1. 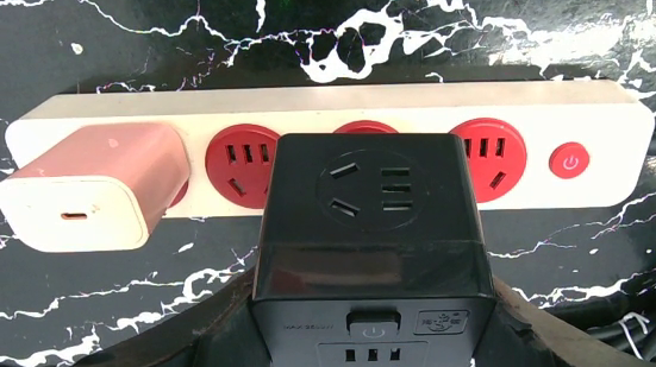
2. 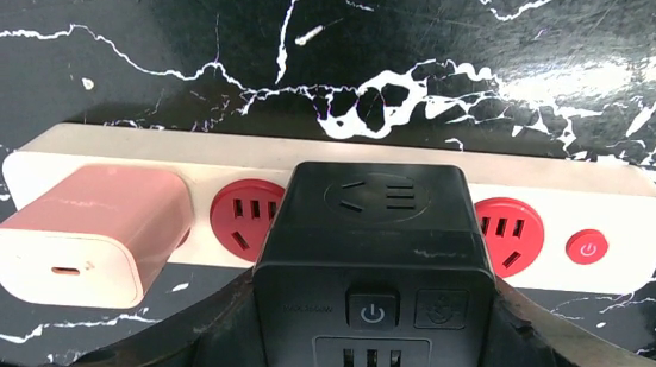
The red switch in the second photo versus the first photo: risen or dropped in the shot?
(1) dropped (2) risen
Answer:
1
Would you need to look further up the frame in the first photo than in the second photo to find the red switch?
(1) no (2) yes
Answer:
2
